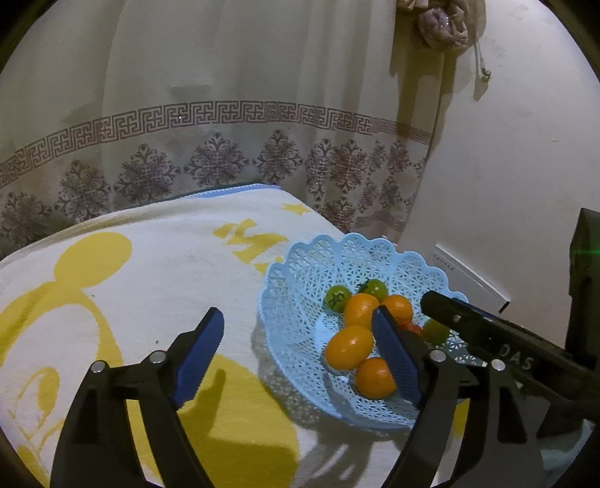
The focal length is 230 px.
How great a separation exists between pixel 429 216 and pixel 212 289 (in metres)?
0.908

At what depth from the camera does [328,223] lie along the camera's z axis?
383 millimetres

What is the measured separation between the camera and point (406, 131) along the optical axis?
73.5 centimetres

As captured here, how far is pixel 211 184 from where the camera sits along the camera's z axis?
48.6 centimetres

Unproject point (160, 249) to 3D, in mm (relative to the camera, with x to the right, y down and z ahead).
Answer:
(-189, 3, 279)

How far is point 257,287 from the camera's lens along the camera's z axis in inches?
9.96

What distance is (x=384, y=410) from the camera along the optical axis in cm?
13.0

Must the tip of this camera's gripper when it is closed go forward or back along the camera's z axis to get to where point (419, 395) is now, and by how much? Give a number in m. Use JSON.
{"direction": "back", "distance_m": 0.074}

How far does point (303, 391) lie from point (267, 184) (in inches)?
20.43

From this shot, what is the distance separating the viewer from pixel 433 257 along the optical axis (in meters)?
0.870

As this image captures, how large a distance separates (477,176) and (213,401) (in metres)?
0.964

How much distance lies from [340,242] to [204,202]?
23.8 centimetres

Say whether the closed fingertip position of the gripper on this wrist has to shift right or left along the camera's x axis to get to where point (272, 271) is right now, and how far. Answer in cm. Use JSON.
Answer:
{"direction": "left", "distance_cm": 2.1}

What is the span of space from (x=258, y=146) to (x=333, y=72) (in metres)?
0.241

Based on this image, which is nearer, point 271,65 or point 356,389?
point 356,389

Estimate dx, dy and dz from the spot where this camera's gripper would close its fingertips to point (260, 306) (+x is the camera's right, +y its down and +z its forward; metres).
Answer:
(-0.026, 0.008, 0.028)

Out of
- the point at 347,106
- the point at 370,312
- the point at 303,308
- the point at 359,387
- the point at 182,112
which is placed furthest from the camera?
the point at 347,106

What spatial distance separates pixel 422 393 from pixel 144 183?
0.509 m

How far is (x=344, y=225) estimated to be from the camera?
2.181ft

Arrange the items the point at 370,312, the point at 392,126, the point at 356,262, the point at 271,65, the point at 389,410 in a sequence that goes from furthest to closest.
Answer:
the point at 392,126, the point at 271,65, the point at 356,262, the point at 370,312, the point at 389,410

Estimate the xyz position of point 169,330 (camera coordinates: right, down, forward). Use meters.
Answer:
(-0.126, 0.083, 0.192)

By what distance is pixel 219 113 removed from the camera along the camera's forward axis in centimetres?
39.3

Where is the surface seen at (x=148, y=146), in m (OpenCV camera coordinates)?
(-0.283, -0.191, 0.340)

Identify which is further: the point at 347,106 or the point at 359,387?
the point at 347,106

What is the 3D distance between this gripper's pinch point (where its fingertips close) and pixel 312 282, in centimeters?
11.2

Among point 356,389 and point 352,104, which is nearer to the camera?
point 356,389

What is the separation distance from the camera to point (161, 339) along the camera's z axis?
183 millimetres
